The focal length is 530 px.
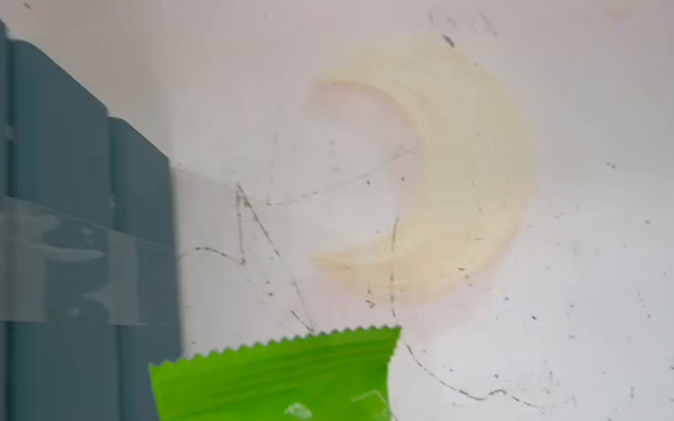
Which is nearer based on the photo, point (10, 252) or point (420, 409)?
point (10, 252)

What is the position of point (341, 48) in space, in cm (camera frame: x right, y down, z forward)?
(0.0, -9.8, 35.5)

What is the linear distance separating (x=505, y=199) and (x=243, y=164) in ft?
0.52

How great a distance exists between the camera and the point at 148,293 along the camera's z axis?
0.28 metres

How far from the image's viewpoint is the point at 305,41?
36.1cm

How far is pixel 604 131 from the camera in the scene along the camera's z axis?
0.32 metres

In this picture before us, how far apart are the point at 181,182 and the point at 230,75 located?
7.7 cm

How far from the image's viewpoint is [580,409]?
0.28 meters

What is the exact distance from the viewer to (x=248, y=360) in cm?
9.6

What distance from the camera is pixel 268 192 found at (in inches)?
13.27

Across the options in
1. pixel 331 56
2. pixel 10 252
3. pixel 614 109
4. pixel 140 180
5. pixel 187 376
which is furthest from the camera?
pixel 331 56

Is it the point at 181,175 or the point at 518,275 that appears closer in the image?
the point at 518,275

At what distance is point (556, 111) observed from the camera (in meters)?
0.33

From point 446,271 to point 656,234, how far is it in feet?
0.34

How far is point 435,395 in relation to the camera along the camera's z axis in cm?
29.5

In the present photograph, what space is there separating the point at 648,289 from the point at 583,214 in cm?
4.6

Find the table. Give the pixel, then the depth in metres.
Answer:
(653, 349), 0.289 metres

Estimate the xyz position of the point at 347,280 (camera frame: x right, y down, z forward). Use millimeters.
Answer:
(4, 39, 316)
